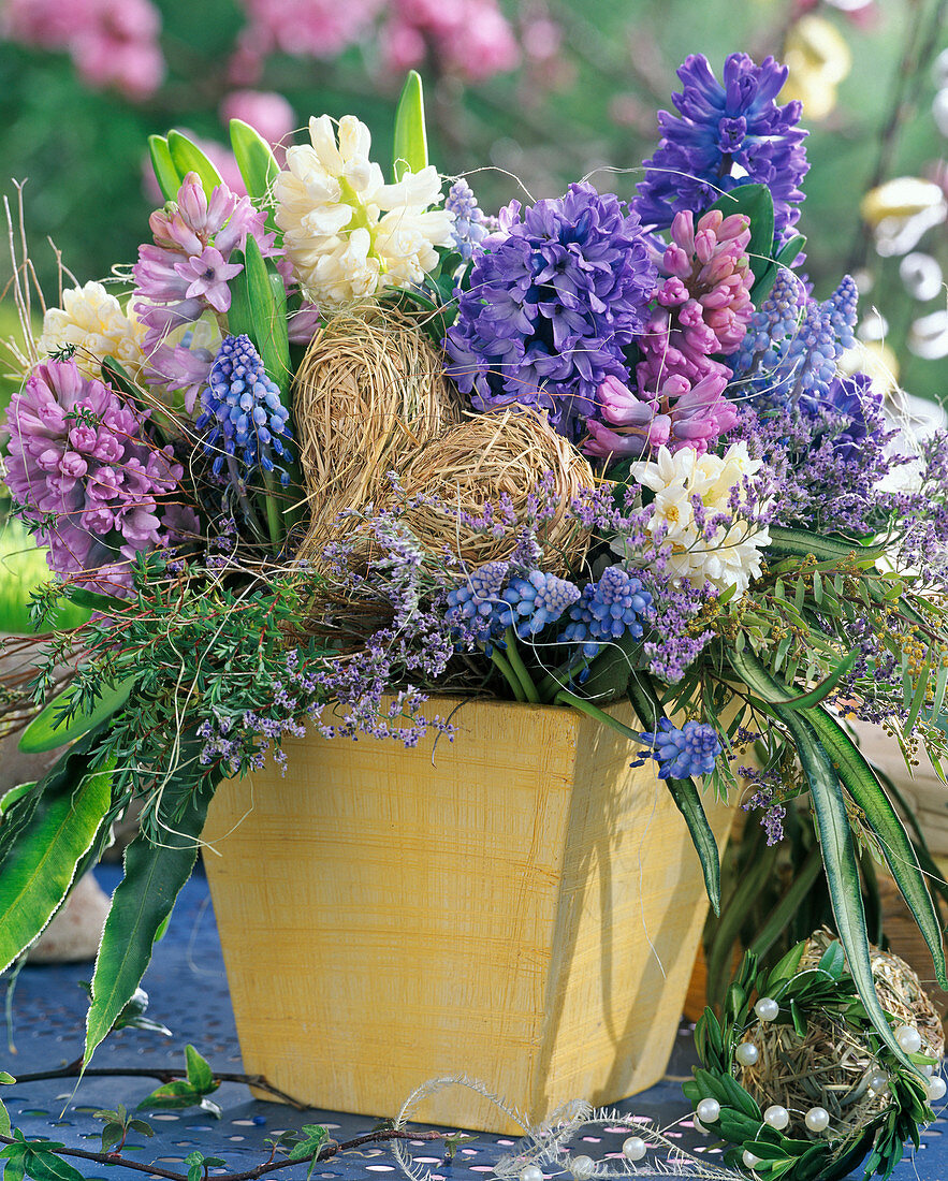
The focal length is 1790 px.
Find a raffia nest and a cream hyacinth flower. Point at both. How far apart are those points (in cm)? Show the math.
Raffia nest: at (364, 410), depth ≈ 64.2 cm
Cream hyacinth flower: at (354, 216), depth ≈ 66.5 cm
Difference across the image ≈ 7.5 cm
Depth difference = 66.5 − 64.2 = 2.3 cm
Total distance = √(difference across the image² + depth difference²) = √(7.5² + 2.3²) = 7.8 cm
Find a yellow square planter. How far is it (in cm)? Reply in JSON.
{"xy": [460, 914], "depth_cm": 63.8}
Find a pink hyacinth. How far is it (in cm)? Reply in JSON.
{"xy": [191, 276], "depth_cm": 63.7}
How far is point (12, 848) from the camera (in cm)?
61.4
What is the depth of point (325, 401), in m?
0.646
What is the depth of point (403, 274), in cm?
67.6
